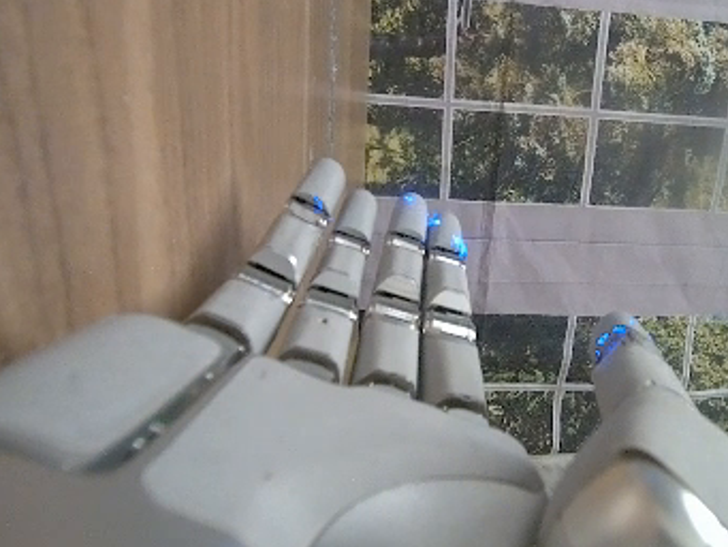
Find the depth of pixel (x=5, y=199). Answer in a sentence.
I'd say 9.4cm.
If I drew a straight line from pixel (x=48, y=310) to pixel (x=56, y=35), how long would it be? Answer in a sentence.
I'd say 4.7cm.
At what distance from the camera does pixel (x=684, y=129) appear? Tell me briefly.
About 57.4cm.
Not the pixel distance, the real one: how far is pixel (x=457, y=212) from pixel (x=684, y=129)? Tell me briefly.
approx 32.9cm
